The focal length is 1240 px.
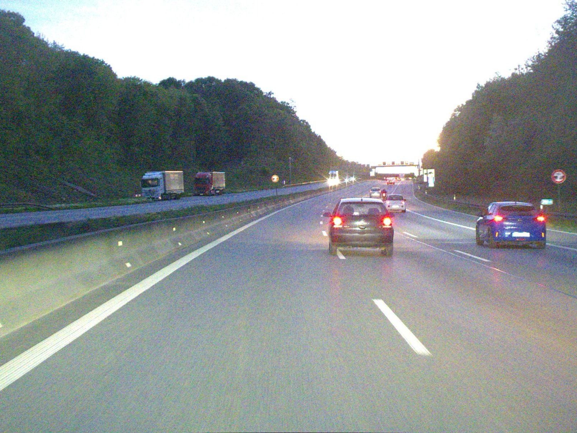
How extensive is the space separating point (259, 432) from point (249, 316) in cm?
755

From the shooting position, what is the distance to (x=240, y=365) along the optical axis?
10911mm

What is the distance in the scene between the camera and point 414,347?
12.6m

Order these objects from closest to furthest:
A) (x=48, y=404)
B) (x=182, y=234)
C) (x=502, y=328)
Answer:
(x=48, y=404), (x=502, y=328), (x=182, y=234)

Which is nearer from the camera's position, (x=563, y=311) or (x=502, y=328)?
(x=502, y=328)

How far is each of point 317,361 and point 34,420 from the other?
3.73m

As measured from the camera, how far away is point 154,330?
45.5 feet

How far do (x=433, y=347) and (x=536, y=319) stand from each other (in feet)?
11.5

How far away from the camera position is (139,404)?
29.7 feet

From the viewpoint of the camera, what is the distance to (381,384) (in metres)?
10.2

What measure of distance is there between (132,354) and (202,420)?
134 inches

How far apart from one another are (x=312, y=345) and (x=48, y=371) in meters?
3.04

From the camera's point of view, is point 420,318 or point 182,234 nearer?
point 420,318

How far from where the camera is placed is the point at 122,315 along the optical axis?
1535 centimetres

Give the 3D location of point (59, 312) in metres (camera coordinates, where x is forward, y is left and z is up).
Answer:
(15.27, 2.83, -1.18)

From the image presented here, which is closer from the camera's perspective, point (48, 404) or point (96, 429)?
point (96, 429)

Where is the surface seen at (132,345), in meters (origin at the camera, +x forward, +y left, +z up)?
(12.46, 1.57, -1.29)

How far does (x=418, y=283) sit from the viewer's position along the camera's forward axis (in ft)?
71.7

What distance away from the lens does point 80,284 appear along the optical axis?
1725 centimetres

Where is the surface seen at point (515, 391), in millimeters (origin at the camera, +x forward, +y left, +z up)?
(9816, -1802, -1382)

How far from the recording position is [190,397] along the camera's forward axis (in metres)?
9.42

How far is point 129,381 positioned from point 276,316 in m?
5.69

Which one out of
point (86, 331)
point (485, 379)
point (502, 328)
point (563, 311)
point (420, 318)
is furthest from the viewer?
point (563, 311)
